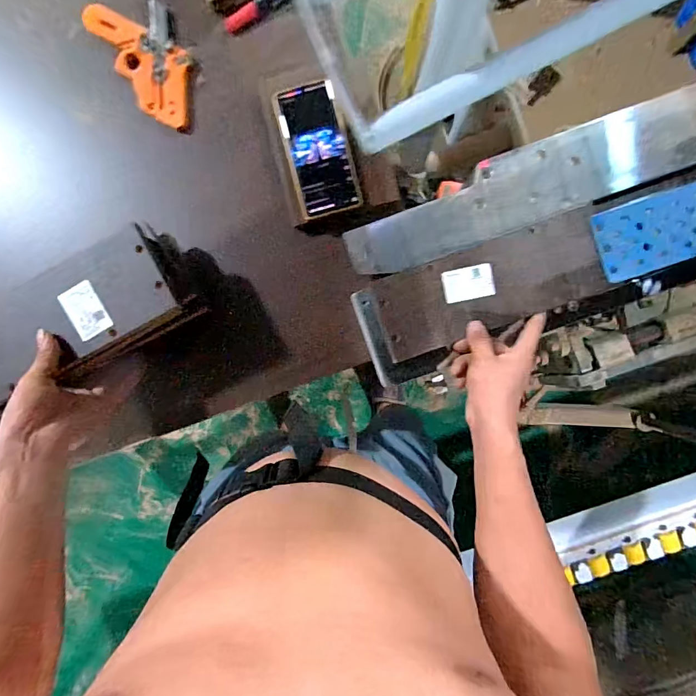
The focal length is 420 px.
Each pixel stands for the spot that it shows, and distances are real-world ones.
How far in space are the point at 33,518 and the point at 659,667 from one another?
7.072ft

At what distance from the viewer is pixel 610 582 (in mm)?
1699

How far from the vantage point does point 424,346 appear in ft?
1.779

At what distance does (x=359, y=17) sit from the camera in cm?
58.4

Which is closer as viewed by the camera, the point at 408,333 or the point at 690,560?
the point at 408,333

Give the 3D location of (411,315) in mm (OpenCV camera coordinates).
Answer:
(83, -41, 543)

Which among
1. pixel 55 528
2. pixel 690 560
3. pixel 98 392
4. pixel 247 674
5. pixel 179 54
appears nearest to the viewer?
pixel 247 674

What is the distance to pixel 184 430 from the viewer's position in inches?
57.99

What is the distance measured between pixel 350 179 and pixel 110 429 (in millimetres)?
447

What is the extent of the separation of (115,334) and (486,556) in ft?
1.578

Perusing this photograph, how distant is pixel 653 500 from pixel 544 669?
39.9 cm

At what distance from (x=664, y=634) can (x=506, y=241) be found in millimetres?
1887

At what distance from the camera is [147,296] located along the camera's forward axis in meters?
0.489

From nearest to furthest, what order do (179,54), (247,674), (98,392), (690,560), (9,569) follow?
(247,674)
(9,569)
(98,392)
(179,54)
(690,560)

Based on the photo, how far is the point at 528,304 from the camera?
53.8 cm

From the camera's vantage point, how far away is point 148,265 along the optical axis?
1.592 feet

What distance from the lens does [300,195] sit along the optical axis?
21.69 inches

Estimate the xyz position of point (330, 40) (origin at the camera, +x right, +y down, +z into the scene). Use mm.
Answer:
(-23, -424, 593)

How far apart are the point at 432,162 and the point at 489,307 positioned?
0.489 metres

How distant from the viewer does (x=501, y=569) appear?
16.00 inches

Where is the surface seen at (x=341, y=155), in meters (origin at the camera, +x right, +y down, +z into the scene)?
(-0.008, -0.246, 0.543)

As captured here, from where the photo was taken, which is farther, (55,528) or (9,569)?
(55,528)
